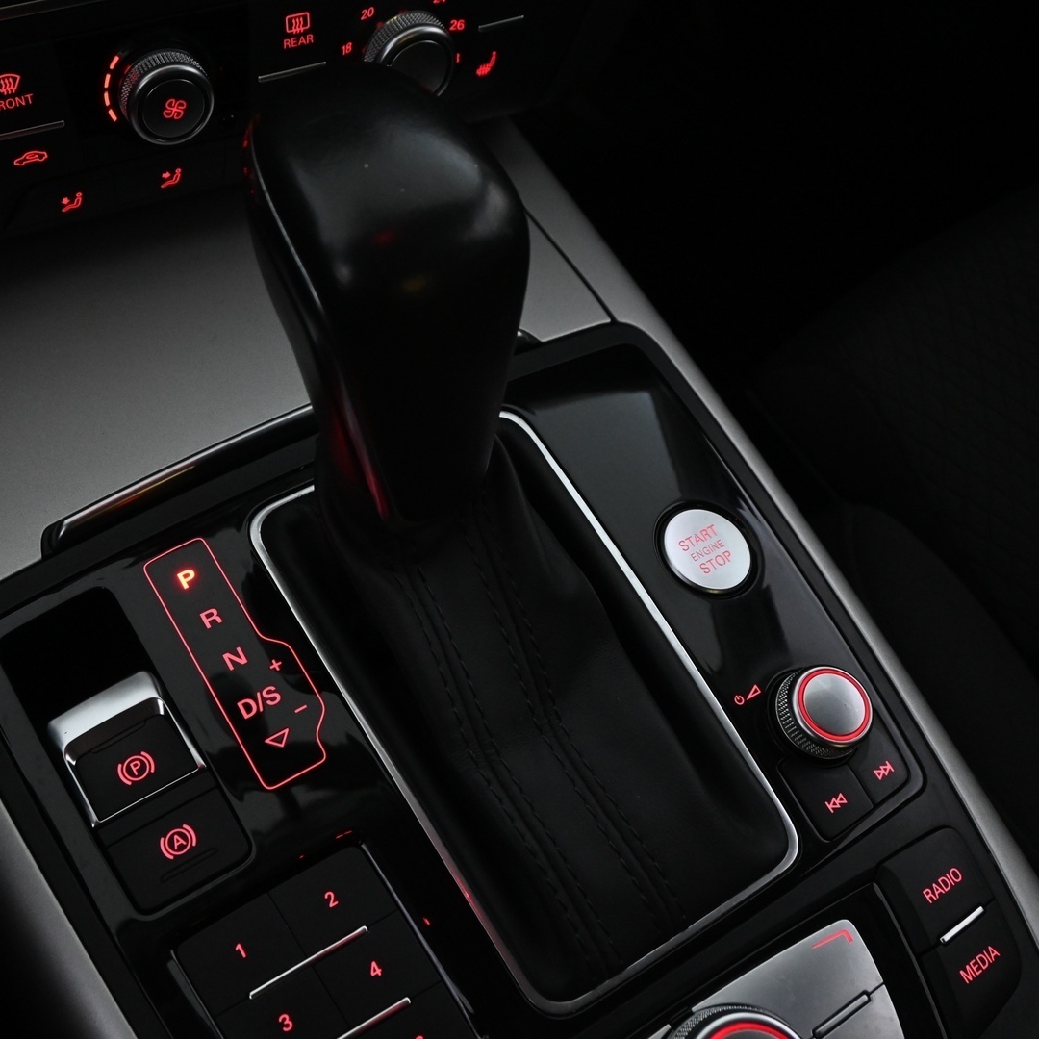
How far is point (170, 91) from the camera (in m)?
0.33
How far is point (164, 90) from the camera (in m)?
0.33
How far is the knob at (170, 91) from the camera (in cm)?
33.3
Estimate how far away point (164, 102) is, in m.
0.33
